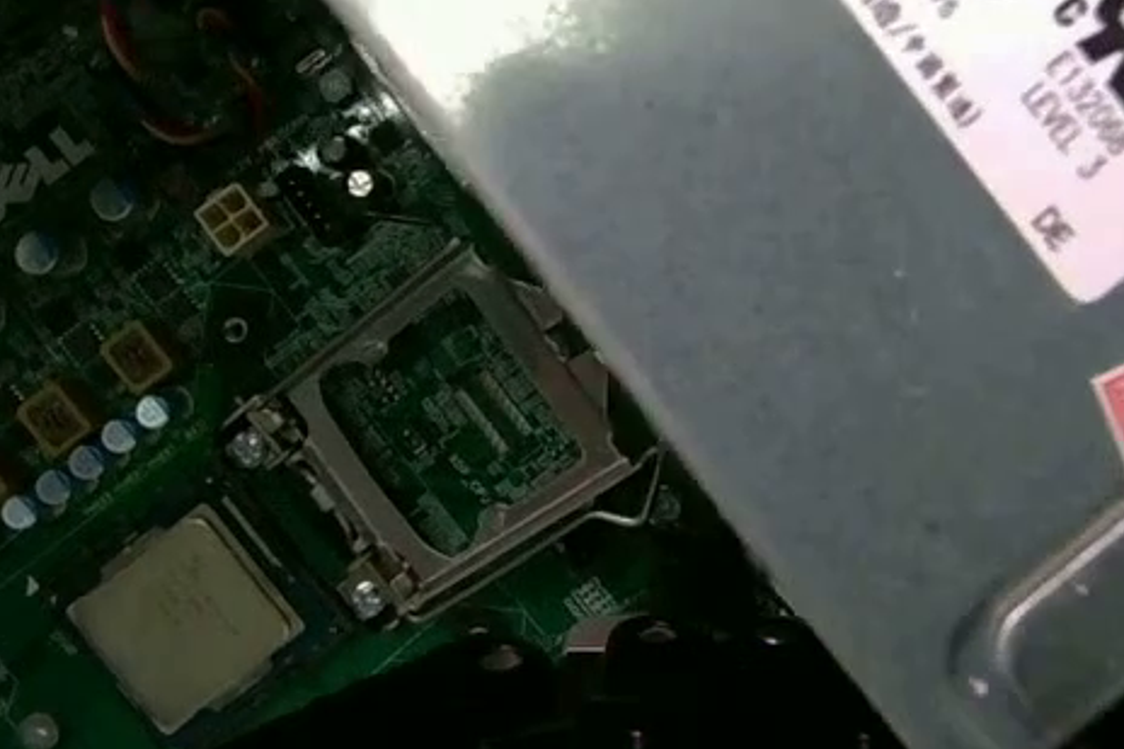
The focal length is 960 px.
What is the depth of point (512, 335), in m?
0.185
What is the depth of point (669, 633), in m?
0.114
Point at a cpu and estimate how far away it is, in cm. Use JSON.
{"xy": [182, 619], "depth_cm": 17.5}
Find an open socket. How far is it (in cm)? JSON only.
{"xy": [446, 425], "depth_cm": 18.4}
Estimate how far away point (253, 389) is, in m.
0.181
